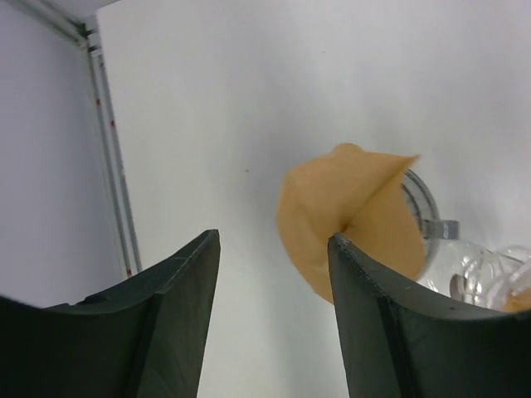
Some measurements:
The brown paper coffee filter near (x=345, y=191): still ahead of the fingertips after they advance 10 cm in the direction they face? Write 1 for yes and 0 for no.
0

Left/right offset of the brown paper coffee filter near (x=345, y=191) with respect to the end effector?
Right by 5.1 cm

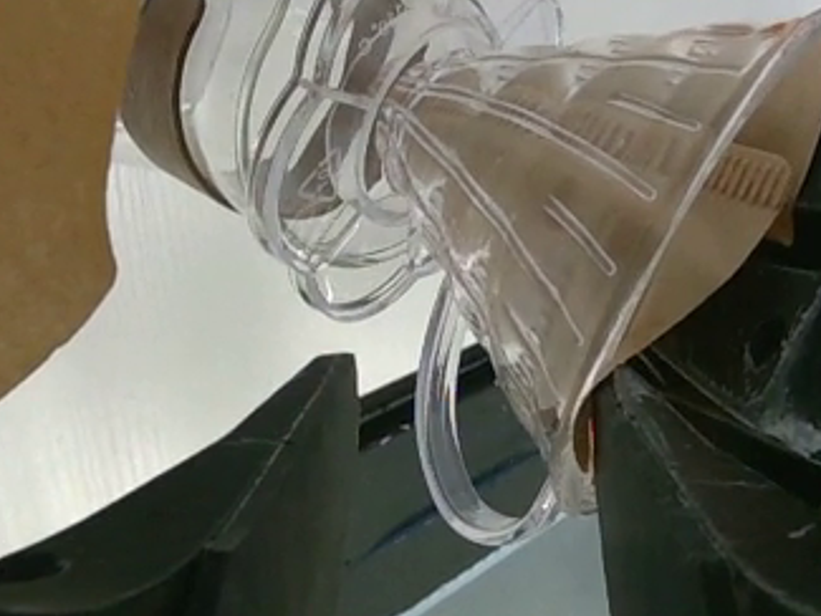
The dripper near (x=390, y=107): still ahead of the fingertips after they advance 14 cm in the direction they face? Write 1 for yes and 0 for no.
0

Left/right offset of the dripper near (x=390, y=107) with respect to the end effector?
Left by 1.7 cm

